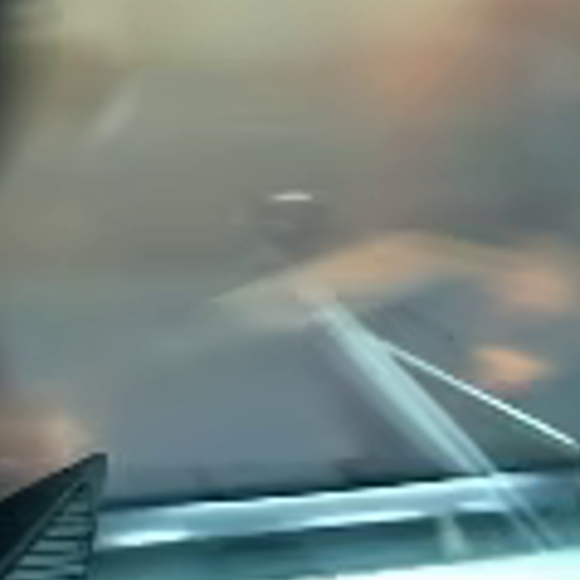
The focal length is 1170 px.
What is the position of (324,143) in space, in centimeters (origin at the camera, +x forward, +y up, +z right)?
(36.1, 4.5, 1.1)

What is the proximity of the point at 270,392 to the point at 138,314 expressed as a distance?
5.3cm

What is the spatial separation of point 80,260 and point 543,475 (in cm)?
18.7

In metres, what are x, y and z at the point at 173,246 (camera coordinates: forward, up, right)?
(0.360, 0.013, -0.036)

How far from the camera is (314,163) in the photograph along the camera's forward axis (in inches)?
14.27

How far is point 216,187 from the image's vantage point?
35.7 centimetres

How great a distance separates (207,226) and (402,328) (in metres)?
0.077

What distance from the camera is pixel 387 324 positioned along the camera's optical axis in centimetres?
38.9

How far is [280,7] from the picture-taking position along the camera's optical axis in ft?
1.124

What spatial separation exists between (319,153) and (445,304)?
0.071m

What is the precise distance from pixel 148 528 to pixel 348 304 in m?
0.100

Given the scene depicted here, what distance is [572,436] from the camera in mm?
422

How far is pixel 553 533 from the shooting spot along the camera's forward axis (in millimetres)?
431

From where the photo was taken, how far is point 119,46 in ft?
1.098

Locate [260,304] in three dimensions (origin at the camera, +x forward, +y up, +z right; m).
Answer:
(0.375, -0.005, -0.009)

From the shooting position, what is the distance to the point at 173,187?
1.159ft

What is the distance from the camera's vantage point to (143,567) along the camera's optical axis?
391 mm

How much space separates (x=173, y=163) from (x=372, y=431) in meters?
0.118
